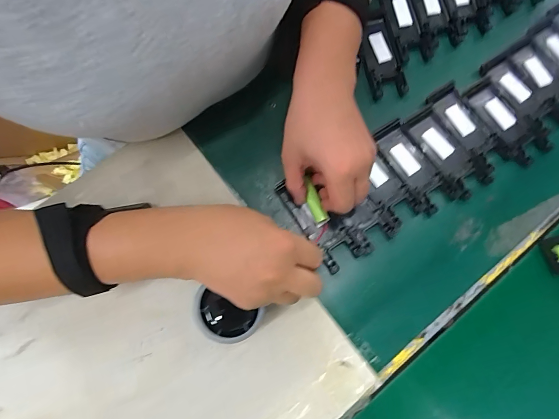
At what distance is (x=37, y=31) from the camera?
0.567 ft

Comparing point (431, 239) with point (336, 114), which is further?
point (431, 239)

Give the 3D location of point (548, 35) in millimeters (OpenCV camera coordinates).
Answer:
(316, -205, 402)

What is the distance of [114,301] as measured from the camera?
1.094 feet

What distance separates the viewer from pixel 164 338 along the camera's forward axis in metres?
0.322

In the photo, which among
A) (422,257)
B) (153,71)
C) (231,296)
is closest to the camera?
(153,71)

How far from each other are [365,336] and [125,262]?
0.226 m

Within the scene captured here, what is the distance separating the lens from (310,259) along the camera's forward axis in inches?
10.02

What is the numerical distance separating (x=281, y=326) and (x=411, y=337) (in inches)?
5.02

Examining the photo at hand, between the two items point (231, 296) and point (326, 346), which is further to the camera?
point (326, 346)

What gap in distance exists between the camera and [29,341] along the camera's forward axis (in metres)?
0.326

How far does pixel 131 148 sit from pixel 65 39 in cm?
17.9

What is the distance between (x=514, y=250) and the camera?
35.6cm

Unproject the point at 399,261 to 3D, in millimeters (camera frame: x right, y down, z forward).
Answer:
(121, 53, 343)

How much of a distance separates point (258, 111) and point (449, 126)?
0.690ft

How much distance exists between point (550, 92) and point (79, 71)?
462 millimetres

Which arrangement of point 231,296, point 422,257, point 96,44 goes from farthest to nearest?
point 422,257, point 231,296, point 96,44

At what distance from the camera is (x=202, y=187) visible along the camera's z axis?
360 mm

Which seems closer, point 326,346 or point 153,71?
point 153,71

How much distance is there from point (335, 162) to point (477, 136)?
20.0 centimetres

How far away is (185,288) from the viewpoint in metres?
0.334

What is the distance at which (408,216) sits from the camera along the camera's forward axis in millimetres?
349

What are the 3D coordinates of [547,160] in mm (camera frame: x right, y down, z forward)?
(286, -52, 365)
